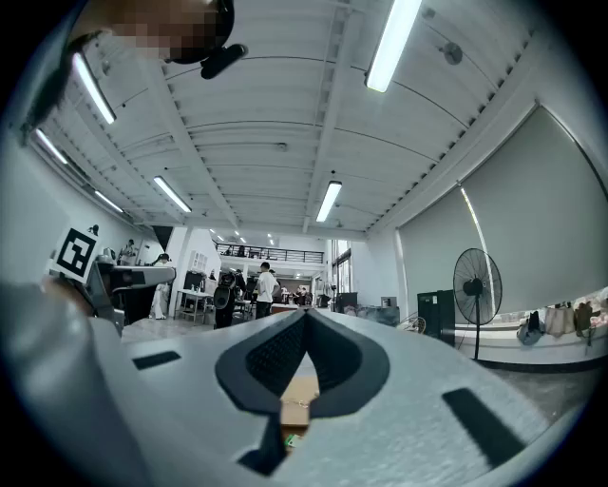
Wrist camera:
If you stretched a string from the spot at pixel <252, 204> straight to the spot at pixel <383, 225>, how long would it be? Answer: ~10.5 ft
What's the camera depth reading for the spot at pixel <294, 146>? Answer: ~5.8 ft
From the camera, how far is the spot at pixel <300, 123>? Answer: ~4.7 ft
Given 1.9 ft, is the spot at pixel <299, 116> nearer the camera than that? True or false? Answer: False
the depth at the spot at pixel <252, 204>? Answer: ~10.2 ft
